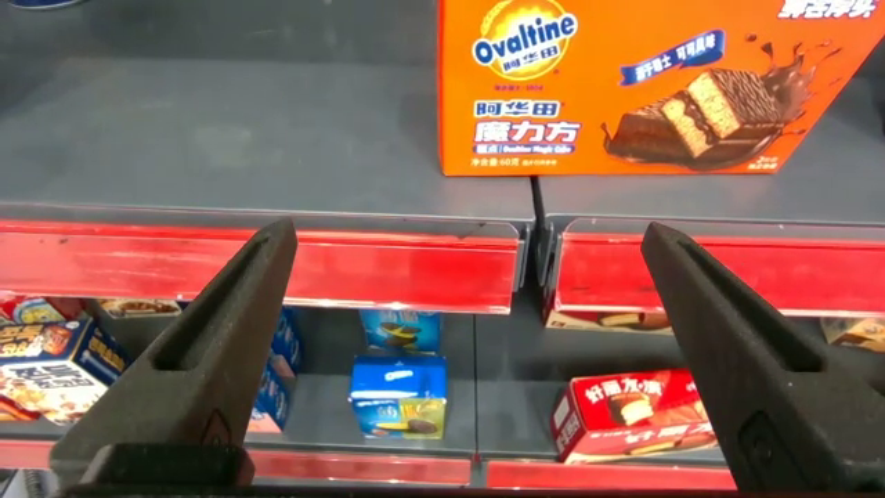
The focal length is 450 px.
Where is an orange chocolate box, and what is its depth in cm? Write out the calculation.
Position in the image: (651, 83)
Edges: (439, 87), (842, 87)
Apparent size = 842 - 439 = 403 px
Real size ≈ 17.3 cm
Depth = focal length · real size / apparent size = 450 · 17.3 / 403 = 19.3 cm
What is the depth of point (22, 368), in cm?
44.8
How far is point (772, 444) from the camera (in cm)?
7.5
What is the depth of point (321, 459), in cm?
54.1
